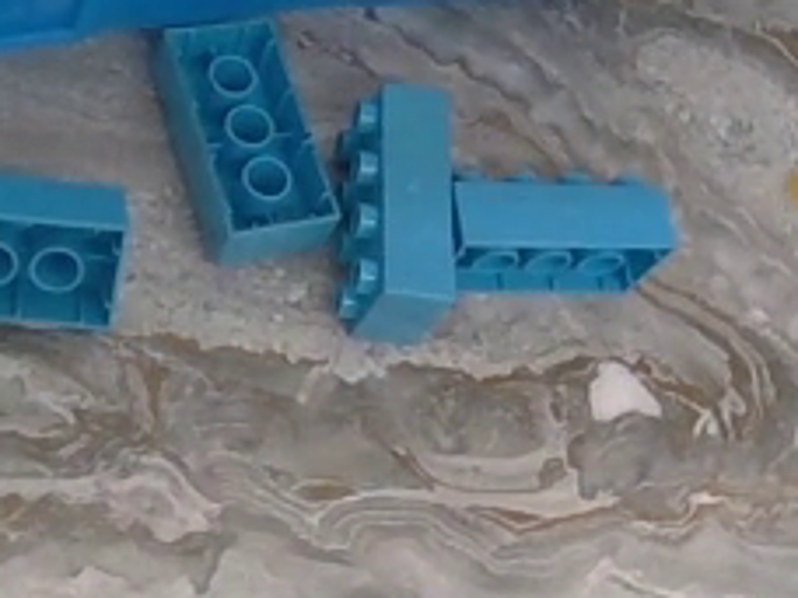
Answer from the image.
[request] If I stand where the camera is, which way do I move my hand to go from the light blue brick at pixel <400, 264> to the light blue lego at pixel <253, 162>, left or right?
[reply] left
[request] If some code reports x(the light blue brick at pixel <400, 264>) > x(the light blue lego at pixel <253, 162>) for this photo, which way across the image, right or left, does its x-axis run?
[reply] right
